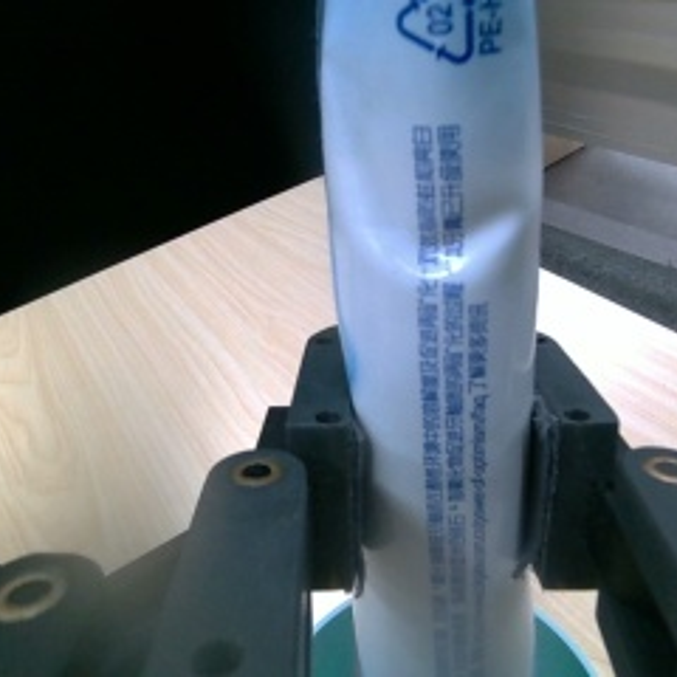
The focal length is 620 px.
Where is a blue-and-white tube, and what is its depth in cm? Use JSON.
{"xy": [427, 63], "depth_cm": 6.2}
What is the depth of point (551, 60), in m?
1.56
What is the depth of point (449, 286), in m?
0.07
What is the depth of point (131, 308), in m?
0.50
